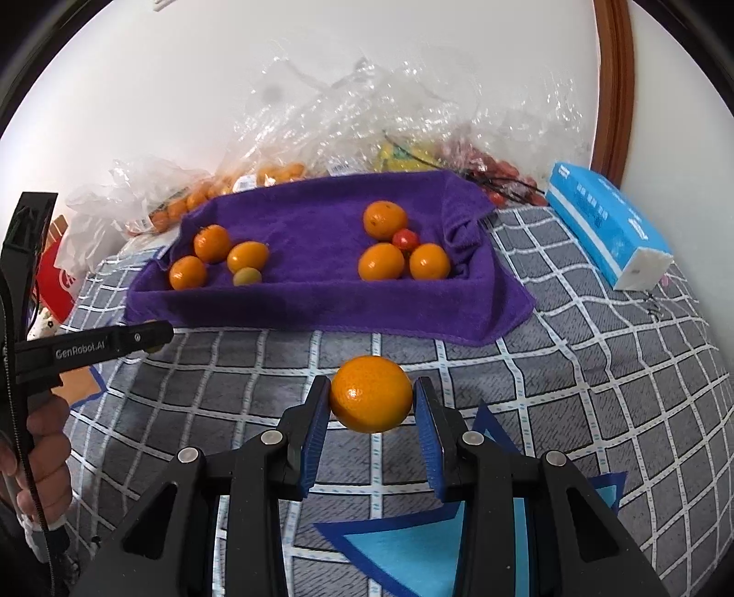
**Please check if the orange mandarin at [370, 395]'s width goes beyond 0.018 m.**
Yes

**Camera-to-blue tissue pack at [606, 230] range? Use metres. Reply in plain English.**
The camera is 0.189 m from the blue tissue pack at [606, 230].

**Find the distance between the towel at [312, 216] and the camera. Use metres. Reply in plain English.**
Roughly 0.319 m.

